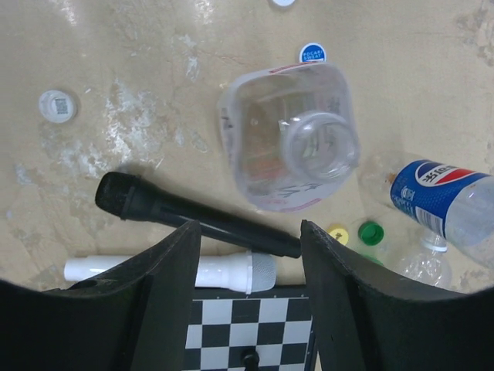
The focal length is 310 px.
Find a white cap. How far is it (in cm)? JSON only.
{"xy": [57, 106], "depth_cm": 30.2}
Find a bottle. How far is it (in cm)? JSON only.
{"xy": [448, 199], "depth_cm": 24.1}
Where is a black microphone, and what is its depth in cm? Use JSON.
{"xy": [126, 196], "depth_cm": 29.2}
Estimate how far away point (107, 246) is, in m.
0.35
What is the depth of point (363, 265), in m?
0.09
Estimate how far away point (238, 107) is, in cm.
17.1
